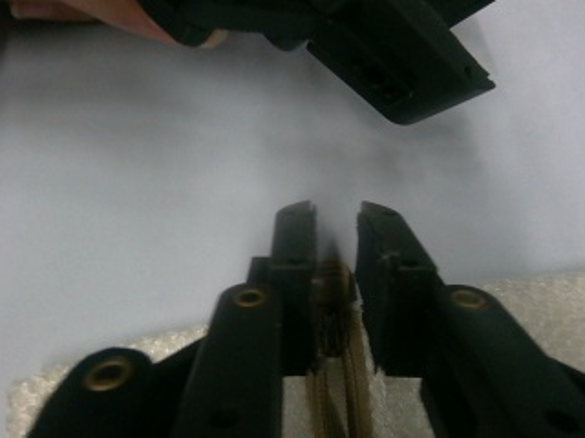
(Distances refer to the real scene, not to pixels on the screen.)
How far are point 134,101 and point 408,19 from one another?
9.3cm

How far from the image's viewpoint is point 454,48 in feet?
0.287

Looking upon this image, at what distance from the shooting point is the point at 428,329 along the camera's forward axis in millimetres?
69

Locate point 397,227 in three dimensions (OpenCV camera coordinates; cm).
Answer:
(2.1, 0.2, 8.1)

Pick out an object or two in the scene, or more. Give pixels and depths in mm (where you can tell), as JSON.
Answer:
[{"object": "mesh", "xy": [569, 294]}, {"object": "tan ribbed zipper strip", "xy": [333, 320], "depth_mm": 92}]

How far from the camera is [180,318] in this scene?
0.362ft

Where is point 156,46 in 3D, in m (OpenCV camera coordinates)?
(-0.048, -0.061, 0.141)

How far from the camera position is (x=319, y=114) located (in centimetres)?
13.2

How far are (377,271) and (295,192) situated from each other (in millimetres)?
54

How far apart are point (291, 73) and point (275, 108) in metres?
0.015

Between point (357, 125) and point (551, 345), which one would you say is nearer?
point (551, 345)

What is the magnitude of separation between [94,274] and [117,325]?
0.055 feet

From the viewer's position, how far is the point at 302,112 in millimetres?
132

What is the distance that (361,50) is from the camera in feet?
0.291

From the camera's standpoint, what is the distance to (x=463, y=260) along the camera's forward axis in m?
0.116

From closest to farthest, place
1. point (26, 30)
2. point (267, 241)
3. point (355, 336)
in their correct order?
point (355, 336), point (267, 241), point (26, 30)

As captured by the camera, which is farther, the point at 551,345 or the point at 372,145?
the point at 372,145

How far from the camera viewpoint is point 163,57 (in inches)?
5.47
